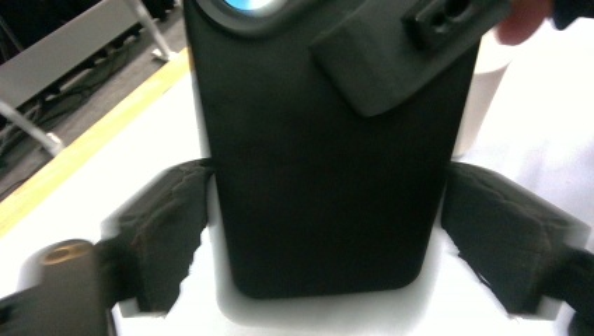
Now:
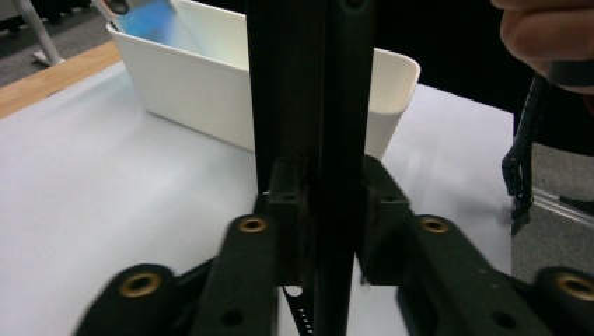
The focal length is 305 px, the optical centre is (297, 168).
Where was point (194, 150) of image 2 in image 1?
hidden
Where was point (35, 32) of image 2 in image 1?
[151, 33]
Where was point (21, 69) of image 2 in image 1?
[145, 68]
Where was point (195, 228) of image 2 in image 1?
hidden
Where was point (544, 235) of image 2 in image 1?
out of view
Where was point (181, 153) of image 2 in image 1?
hidden
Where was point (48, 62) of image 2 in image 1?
[163, 57]
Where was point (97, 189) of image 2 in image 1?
hidden
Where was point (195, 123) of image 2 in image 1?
hidden
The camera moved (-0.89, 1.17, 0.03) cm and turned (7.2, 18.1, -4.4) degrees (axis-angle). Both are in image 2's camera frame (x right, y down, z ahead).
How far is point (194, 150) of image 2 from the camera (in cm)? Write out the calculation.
Match in image 1: hidden, so can't triangulate
Estimated depth ≈ 30.7 cm
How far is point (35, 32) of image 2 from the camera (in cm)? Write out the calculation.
Match in image 1: (151, 33)
Lens distortion: small
Corrected for the turn = (151, 33) rotated by (-7.2, -18.1, 4.4) degrees = (32, 36)
Parallax in y = 36 - 32 = 4 px, too small to triangulate
Estimated depth ≈ 136.6 cm
